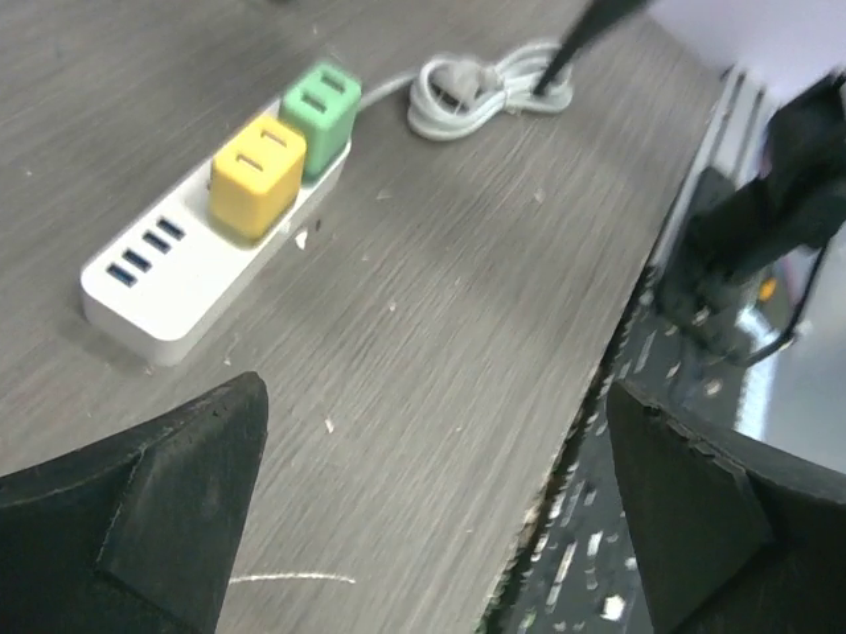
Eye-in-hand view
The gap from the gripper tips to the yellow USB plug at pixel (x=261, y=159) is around 143 millimeters.
